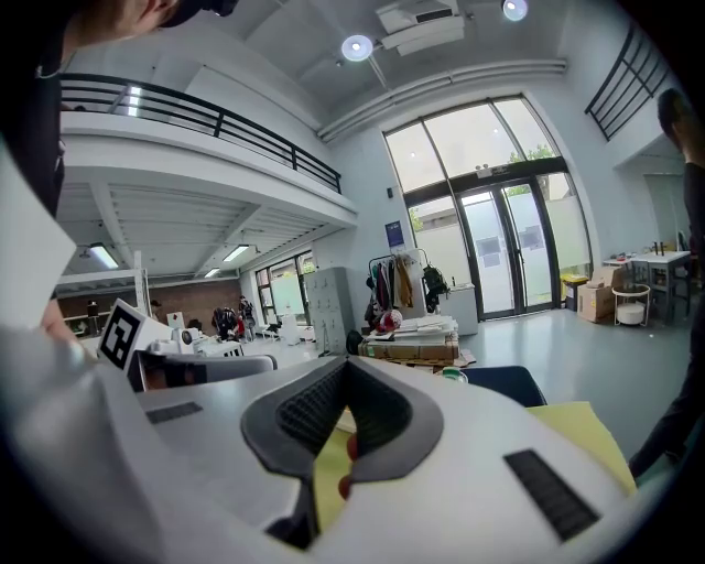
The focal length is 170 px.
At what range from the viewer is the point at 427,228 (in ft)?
9.843

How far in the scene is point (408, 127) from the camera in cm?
289.7

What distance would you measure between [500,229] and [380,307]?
102.83 inches

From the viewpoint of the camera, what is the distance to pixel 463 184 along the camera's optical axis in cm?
252.7

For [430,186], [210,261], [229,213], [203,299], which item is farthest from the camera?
[203,299]

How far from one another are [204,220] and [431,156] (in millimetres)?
4398

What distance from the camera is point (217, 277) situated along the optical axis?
5374 millimetres

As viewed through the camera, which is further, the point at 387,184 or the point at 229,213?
the point at 387,184

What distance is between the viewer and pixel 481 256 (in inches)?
99.91

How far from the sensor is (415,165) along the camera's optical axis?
295.5 centimetres

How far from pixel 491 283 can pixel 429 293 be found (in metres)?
1.303

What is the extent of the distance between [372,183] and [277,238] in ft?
8.623

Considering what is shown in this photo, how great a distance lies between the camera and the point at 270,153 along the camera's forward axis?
83.18 inches

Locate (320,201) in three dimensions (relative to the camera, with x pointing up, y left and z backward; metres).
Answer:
(1.244, 0.490, -2.527)

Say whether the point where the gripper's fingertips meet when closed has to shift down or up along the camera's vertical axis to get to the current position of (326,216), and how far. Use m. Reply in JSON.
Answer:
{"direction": "up", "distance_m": 1.099}

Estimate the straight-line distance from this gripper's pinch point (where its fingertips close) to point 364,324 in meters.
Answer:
3.608

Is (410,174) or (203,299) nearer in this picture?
(410,174)

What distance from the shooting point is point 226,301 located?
5652 mm

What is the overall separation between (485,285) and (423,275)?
1.271 metres

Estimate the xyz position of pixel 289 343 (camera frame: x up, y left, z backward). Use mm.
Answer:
(-1853, 1733, -4385)

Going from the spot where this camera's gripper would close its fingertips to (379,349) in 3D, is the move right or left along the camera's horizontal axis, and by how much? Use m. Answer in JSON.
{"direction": "right", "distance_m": 0.390}

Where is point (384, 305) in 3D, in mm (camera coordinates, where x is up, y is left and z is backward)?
(-462, -576, -2707)

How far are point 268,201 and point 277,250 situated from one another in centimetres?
308.1

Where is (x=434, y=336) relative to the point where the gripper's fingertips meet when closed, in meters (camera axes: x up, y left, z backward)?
(-0.658, -1.027, -1.722)

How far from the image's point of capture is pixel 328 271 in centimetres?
341.3

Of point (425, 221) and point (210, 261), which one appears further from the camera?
point (210, 261)

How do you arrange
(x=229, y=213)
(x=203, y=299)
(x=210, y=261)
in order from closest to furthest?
(x=229, y=213) < (x=210, y=261) < (x=203, y=299)
